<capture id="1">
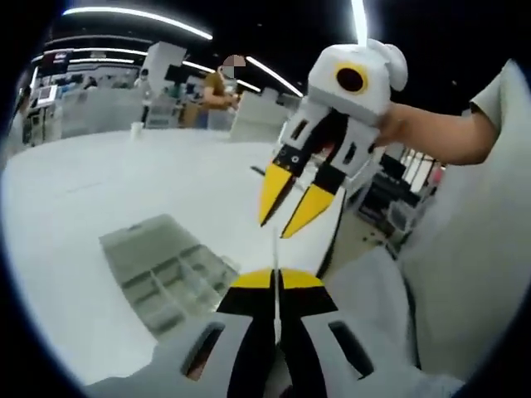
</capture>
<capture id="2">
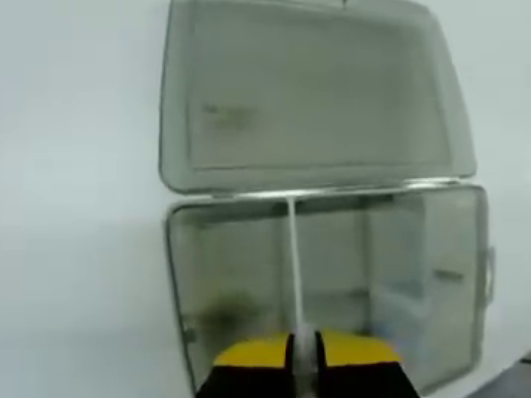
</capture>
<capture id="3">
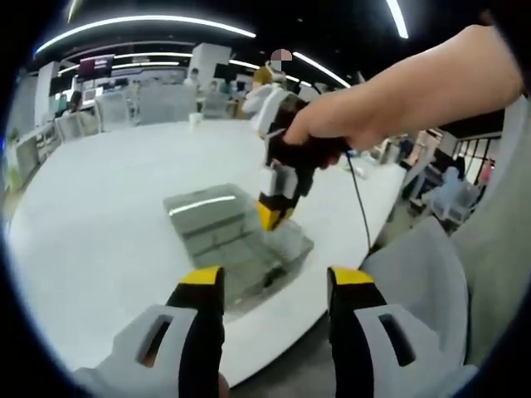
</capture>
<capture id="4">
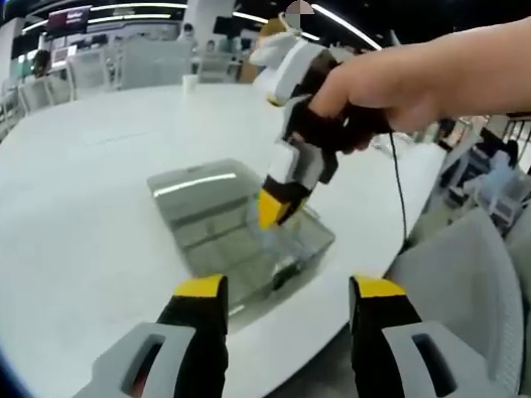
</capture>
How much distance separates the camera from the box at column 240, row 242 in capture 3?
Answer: 291 mm
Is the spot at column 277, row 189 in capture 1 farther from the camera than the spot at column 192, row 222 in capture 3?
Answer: No
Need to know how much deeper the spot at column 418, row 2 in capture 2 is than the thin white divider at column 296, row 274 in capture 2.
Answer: 28 mm
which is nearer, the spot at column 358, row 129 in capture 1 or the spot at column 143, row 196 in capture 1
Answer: The spot at column 358, row 129 in capture 1
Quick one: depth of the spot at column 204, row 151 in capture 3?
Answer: 591 mm
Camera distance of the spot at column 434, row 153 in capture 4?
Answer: 996 mm
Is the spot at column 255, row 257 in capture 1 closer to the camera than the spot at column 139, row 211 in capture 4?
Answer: No
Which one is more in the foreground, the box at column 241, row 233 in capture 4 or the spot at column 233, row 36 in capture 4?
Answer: The box at column 241, row 233 in capture 4
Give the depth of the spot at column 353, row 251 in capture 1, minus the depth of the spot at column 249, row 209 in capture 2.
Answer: 1794 mm
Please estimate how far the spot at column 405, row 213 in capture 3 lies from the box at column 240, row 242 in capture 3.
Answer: 2857 mm
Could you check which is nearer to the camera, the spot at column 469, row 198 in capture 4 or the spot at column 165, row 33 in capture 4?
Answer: The spot at column 469, row 198 in capture 4
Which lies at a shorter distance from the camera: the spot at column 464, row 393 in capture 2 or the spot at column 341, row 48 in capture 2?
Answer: The spot at column 341, row 48 in capture 2
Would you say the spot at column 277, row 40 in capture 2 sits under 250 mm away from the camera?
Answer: Yes
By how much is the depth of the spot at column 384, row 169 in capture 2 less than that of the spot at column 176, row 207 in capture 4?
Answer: 102 mm
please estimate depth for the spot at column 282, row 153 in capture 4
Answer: 169 mm
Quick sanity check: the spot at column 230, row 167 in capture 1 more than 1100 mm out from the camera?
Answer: No
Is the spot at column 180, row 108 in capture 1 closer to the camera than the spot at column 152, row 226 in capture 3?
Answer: No
